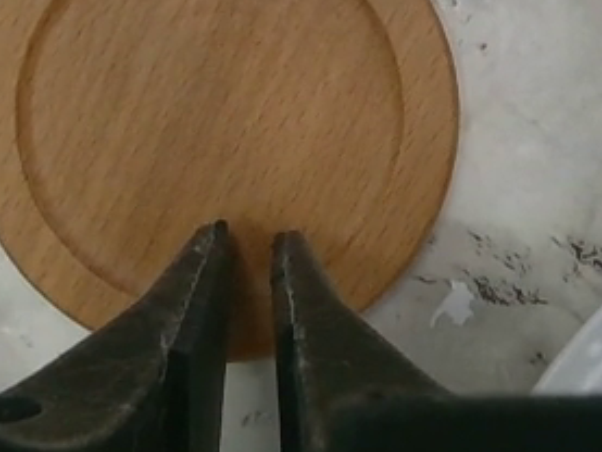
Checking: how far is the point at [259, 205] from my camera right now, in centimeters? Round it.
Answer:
16 centimeters
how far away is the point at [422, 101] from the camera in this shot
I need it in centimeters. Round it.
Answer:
15 centimeters
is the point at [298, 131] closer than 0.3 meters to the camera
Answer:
yes
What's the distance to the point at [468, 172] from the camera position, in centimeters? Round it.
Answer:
16 centimeters
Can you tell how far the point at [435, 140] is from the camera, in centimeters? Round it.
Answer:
15 centimeters
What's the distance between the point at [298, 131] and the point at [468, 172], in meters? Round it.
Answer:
0.03 meters
